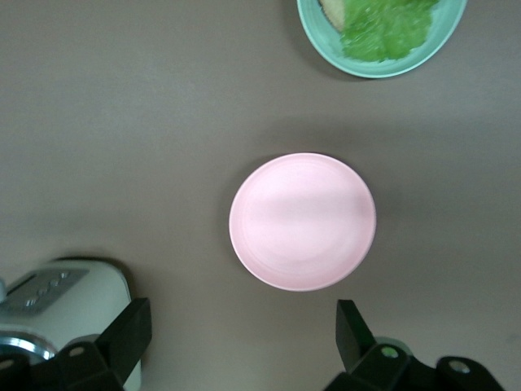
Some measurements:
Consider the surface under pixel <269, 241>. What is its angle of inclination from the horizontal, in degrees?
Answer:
5°
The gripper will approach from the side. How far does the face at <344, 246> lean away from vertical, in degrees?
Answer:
69°
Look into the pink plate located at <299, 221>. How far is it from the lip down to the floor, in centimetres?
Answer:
1.8 cm
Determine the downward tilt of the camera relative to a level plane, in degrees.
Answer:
77°
